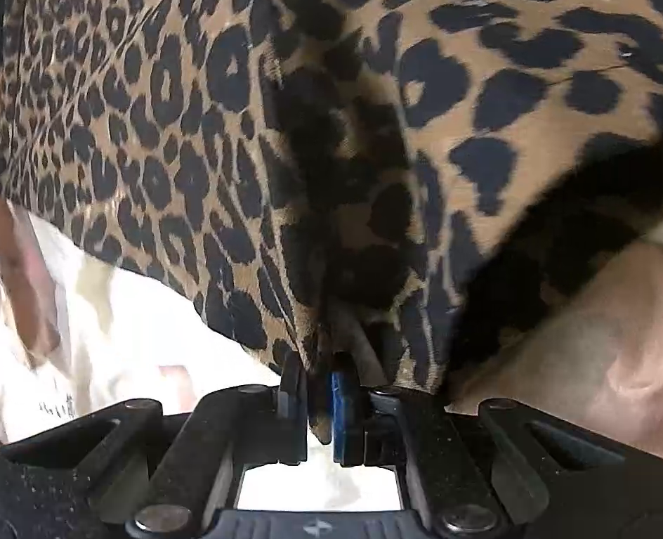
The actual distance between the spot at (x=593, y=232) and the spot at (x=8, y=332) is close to fifty-one centimetres.
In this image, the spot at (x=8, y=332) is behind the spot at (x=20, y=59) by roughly eleven centimetres.
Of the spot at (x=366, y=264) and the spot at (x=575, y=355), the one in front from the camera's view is the spot at (x=575, y=355).
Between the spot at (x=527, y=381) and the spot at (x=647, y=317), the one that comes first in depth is the spot at (x=647, y=317).
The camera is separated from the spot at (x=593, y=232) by ten centimetres.
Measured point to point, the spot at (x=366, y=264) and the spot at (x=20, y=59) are thirty-five centimetres apart.
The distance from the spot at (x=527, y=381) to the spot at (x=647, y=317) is three centimetres.
